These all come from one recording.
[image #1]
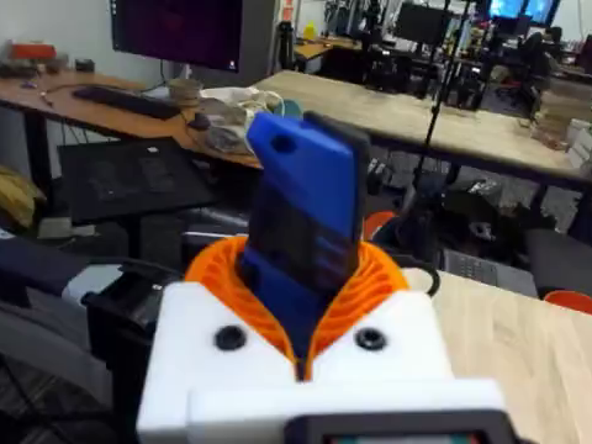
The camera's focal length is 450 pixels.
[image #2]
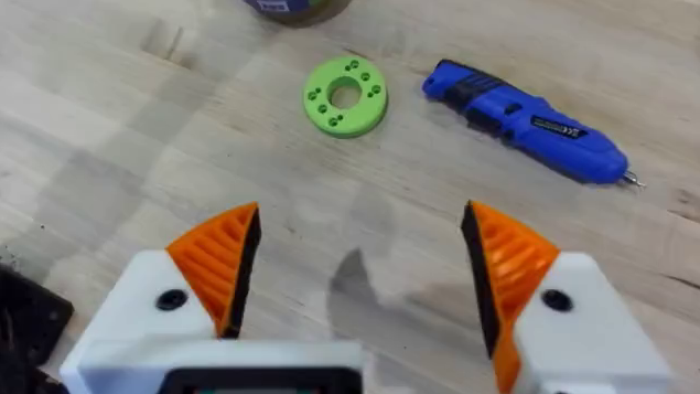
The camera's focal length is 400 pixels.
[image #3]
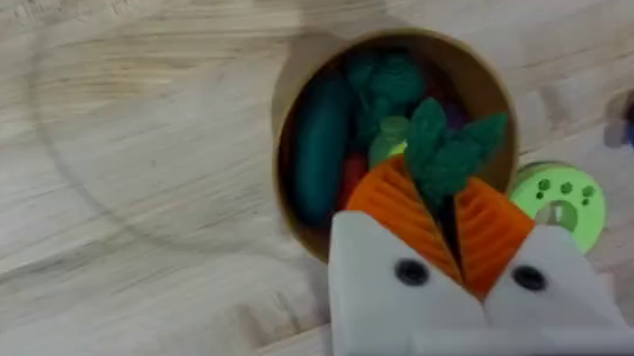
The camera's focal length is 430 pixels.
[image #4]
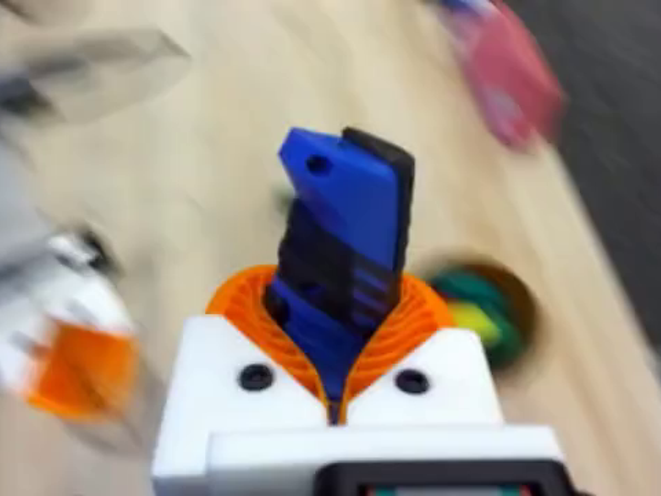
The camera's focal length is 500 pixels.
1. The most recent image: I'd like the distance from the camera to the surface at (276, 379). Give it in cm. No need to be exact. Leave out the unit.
10
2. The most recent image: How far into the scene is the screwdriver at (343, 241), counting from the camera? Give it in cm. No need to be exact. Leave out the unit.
13
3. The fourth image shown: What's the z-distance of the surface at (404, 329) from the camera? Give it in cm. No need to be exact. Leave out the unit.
12
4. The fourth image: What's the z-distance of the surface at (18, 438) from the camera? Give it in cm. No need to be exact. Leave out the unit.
45
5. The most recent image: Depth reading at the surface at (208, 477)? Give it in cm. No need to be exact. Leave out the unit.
8
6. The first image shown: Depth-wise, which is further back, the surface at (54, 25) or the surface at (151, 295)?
surface at (54, 25)
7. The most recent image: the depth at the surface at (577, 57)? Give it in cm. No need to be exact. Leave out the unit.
205
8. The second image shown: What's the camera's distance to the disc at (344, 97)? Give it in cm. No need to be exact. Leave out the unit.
45
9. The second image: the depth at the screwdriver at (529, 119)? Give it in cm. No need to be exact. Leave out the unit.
38
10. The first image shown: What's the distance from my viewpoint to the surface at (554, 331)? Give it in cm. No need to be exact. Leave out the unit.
80
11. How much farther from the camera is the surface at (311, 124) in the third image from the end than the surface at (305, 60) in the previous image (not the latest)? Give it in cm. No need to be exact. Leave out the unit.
13
